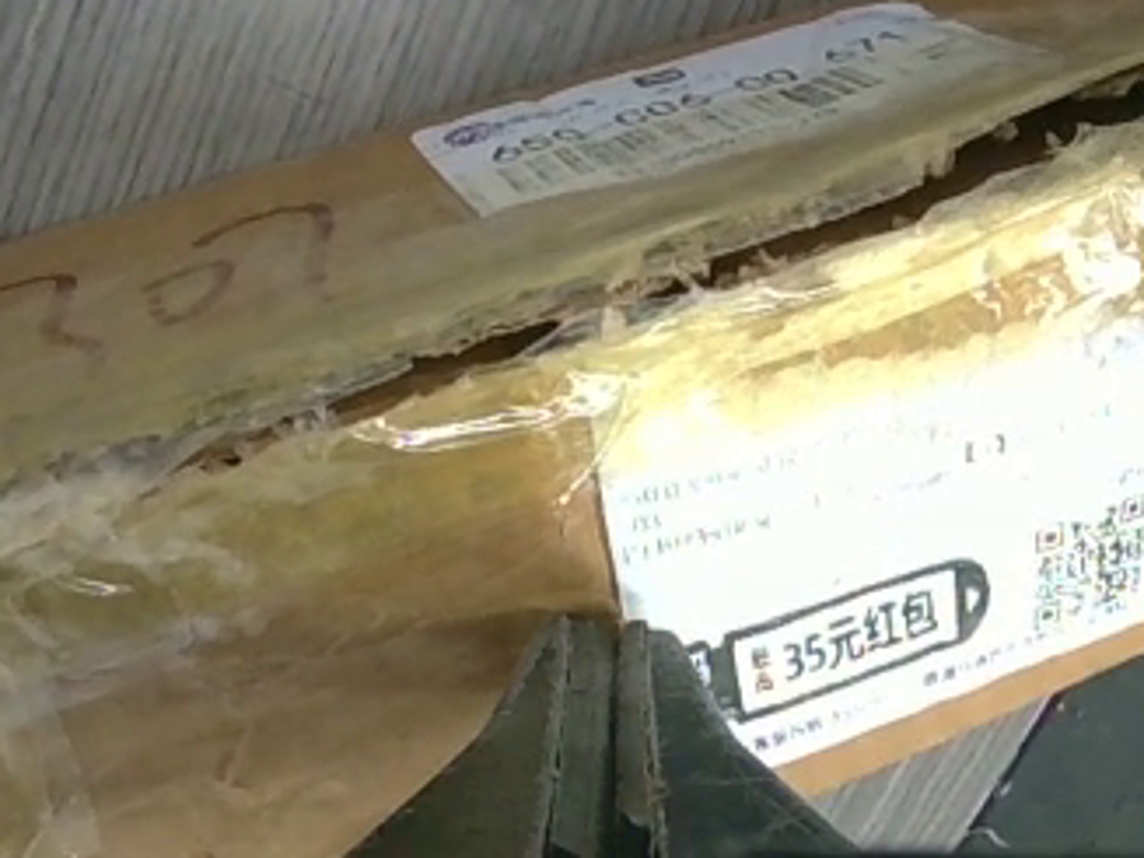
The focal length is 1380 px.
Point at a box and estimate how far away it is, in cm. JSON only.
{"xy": [897, 348], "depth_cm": 14.3}
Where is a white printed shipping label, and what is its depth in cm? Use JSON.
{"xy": [883, 558], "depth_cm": 15.5}
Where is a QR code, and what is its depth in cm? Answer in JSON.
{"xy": [1082, 558], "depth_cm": 16.7}
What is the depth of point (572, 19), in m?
0.188
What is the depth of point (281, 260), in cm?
14.8
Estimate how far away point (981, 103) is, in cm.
14.7
